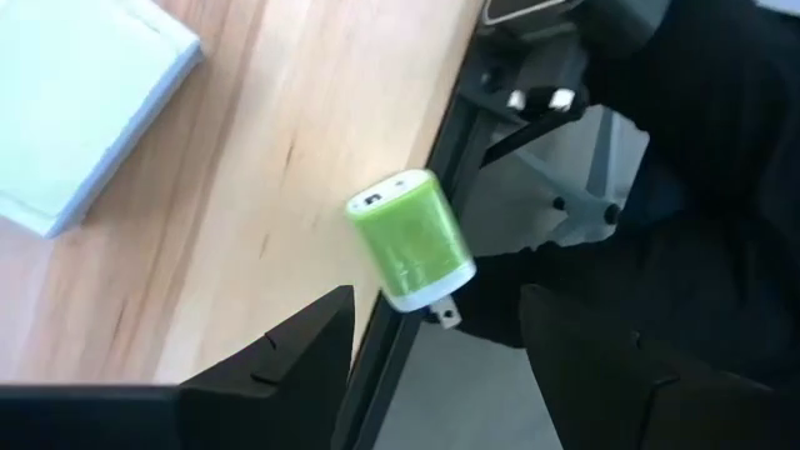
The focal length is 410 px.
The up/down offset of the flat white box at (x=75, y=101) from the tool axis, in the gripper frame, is 5 cm up.
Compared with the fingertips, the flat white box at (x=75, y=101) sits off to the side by 8 cm to the left.
